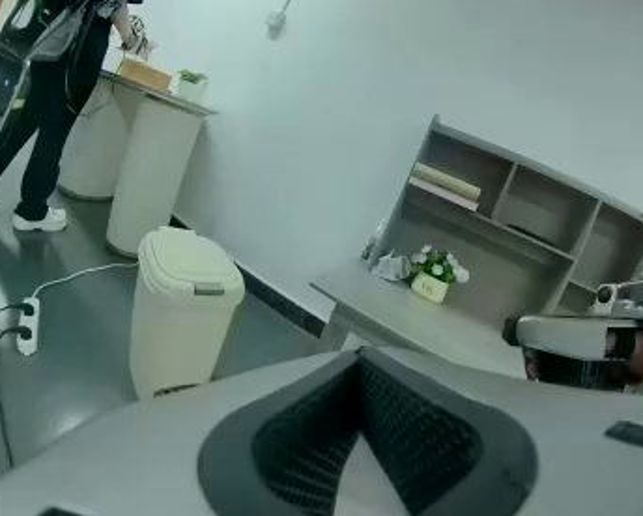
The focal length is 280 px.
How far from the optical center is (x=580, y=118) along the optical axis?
751mm

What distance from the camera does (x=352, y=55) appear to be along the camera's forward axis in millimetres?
1122

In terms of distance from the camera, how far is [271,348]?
3.975 feet

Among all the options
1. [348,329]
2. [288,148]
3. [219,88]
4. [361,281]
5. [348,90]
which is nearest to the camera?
[348,329]

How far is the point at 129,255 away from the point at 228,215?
21.85 inches

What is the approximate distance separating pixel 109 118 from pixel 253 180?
1028 millimetres

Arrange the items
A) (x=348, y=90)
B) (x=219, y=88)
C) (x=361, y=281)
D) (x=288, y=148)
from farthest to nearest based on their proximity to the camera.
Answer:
(x=219, y=88), (x=288, y=148), (x=348, y=90), (x=361, y=281)

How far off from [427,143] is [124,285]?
1.375 metres

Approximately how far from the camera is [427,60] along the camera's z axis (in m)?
0.982

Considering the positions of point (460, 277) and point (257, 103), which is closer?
point (460, 277)

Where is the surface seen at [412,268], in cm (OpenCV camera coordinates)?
(34.4, 4.6, 104.7)

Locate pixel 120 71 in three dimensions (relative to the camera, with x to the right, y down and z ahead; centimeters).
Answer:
(-126.5, -104.2, 131.7)

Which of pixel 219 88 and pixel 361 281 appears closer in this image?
pixel 361 281

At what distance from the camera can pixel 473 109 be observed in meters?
0.941

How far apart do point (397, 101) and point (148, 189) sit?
1235mm

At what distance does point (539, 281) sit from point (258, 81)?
170.1 cm

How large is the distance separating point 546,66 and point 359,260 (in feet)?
3.829

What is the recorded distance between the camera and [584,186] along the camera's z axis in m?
0.734

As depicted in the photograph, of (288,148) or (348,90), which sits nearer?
(348,90)

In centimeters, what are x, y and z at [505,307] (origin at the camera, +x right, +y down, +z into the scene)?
(72.8, 22.6, 100.0)

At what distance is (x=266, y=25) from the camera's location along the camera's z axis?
51.57 inches

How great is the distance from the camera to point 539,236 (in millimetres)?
871

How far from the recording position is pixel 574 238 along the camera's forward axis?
833 mm
